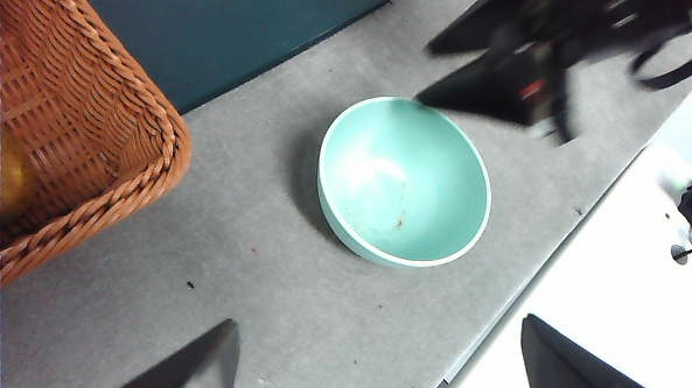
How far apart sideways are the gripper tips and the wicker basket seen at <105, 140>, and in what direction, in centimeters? 16.6 cm left
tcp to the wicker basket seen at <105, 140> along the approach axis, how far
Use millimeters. about 206 mm
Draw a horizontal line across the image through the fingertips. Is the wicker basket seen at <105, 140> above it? yes
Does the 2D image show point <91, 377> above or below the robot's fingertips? below
